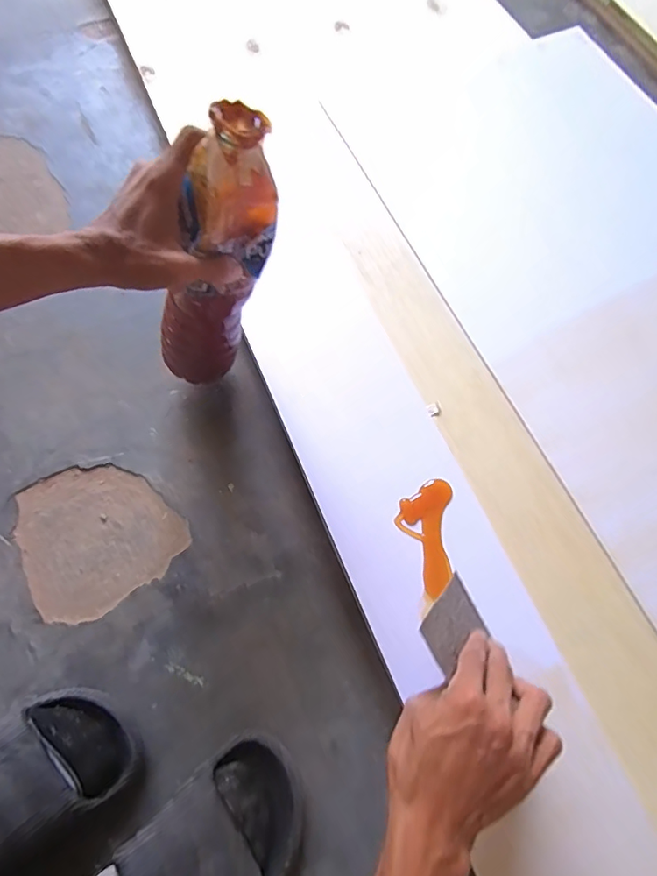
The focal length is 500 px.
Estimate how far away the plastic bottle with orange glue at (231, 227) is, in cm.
46.8
